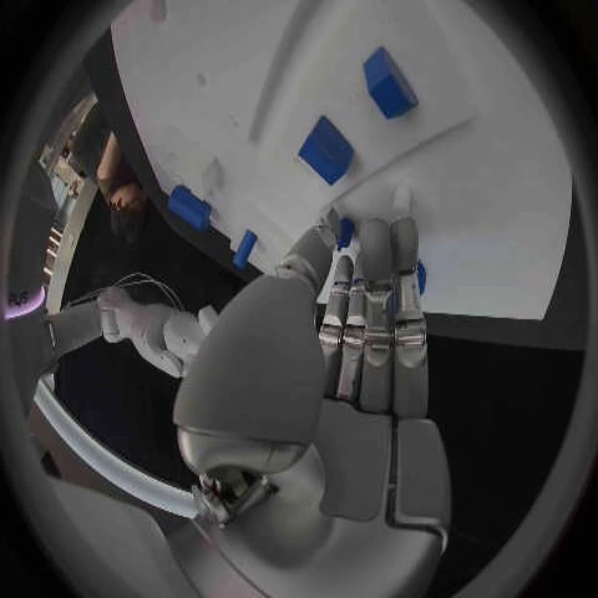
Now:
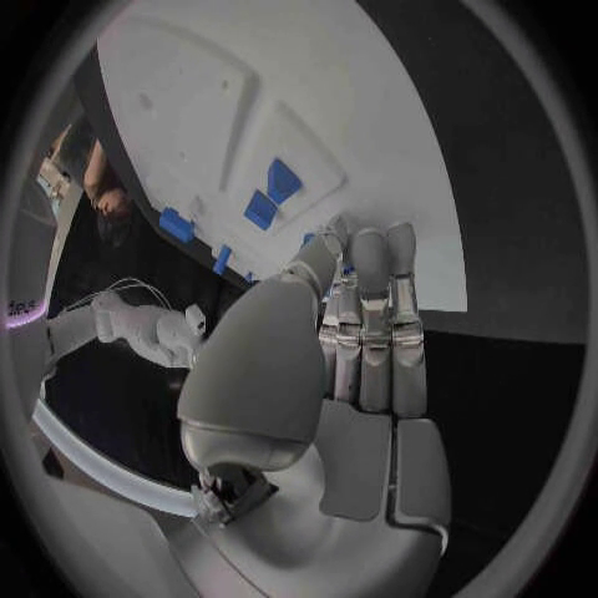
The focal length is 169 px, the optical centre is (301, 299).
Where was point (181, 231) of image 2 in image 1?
[193, 214]
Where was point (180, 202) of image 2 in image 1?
[192, 174]
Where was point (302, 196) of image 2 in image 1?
[400, 134]
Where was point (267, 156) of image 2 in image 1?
[355, 55]
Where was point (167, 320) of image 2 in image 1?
[177, 322]
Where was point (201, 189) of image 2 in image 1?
[222, 145]
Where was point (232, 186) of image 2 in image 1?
[271, 129]
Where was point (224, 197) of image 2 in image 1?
[256, 152]
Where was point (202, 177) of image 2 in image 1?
[226, 119]
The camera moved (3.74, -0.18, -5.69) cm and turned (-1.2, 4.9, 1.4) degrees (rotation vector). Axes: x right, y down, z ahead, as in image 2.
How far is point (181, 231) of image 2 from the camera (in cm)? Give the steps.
In image 1: (193, 214)
Lens distortion: too large to triangulate
Depth by eye ≈ 23.5 cm
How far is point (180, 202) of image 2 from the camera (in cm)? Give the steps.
In image 1: (192, 174)
Lens distortion: too large to triangulate
Depth by eye ≈ 18.7 cm
